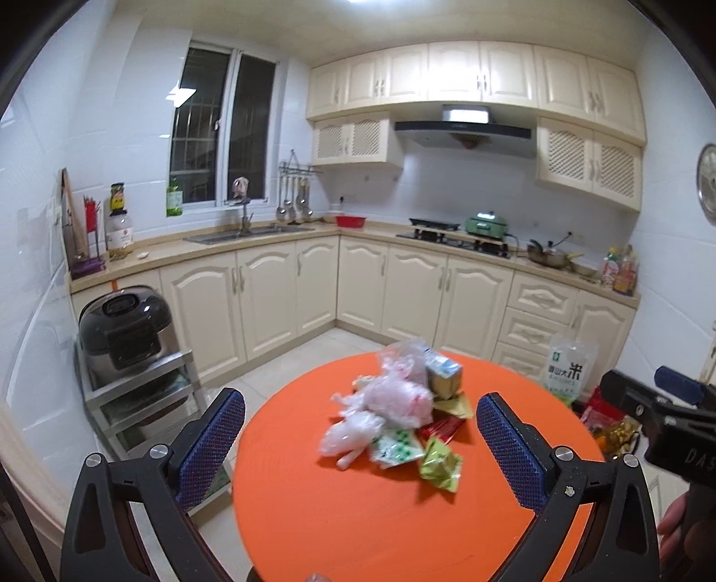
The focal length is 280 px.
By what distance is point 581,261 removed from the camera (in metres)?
1.462

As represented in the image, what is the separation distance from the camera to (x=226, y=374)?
160.2cm

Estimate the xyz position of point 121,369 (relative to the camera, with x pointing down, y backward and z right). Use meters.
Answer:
(0.167, -0.600, -0.691)

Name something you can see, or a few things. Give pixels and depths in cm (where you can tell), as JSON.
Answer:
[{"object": "red wrapper", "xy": [441, 427]}, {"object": "small carton", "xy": [443, 376]}, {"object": "round orange table", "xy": [358, 515], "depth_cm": 26.0}, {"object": "rice cooker", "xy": [123, 331]}, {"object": "green-dotted white packet", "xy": [395, 450]}]

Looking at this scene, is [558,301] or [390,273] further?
[390,273]

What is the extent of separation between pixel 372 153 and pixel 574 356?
6.891 feet

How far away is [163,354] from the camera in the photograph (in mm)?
718

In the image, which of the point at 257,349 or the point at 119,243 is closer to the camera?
the point at 119,243

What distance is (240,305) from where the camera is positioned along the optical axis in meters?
1.625

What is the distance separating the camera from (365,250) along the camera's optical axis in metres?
2.119

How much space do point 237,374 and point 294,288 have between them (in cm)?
71.6

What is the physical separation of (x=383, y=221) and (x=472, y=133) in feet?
3.709

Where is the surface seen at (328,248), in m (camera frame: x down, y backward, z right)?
(-0.495, -2.164, -0.236)

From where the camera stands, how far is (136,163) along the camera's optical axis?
1.211 m

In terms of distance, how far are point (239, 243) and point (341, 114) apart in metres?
1.580

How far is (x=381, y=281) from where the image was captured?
211.9cm

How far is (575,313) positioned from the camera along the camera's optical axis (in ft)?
4.421

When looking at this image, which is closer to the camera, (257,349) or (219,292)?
(219,292)
